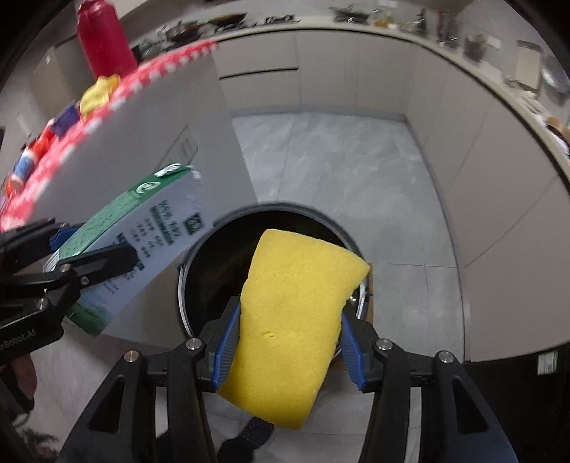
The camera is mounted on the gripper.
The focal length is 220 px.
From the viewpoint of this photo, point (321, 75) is 49.2 in away.
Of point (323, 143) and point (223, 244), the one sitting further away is point (323, 143).
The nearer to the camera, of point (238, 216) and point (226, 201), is point (238, 216).
